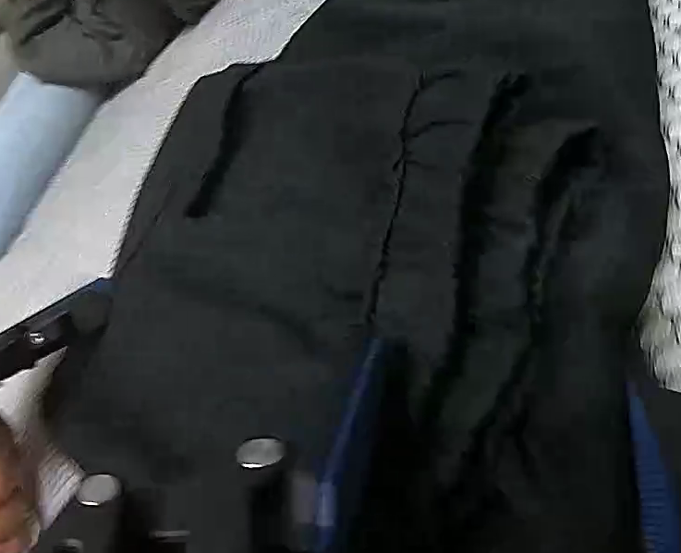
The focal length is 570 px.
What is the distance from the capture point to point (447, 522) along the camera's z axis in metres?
0.11

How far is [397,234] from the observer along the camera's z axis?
150 mm

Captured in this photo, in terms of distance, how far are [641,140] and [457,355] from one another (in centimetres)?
8.1

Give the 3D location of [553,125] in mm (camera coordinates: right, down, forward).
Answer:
(61, -43, 150)

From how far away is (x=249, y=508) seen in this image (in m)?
0.07

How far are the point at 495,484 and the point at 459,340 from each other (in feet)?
0.11

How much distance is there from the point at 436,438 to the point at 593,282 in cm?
5.3

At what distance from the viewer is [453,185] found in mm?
149

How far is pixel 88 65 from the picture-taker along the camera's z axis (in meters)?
0.85

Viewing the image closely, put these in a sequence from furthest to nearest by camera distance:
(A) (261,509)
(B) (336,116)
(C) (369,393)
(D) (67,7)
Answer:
(D) (67,7), (B) (336,116), (C) (369,393), (A) (261,509)

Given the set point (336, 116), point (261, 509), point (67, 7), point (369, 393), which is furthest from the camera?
point (67, 7)

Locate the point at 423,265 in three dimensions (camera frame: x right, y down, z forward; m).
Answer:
(0.021, -0.003, 0.140)

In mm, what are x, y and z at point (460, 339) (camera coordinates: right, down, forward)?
(27, 15, 128)

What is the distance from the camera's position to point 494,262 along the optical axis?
13.6 cm

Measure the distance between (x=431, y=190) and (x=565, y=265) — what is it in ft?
0.14

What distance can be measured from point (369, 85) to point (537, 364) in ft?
0.40

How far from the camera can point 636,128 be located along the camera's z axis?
140 mm

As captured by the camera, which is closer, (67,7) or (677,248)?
(677,248)

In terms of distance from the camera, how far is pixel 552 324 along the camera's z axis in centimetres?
12.4

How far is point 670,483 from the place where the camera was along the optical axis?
6.5 centimetres

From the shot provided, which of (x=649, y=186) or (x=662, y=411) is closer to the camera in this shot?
(x=662, y=411)

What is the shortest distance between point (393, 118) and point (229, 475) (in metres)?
0.13

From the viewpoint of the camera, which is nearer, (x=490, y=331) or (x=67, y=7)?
(x=490, y=331)
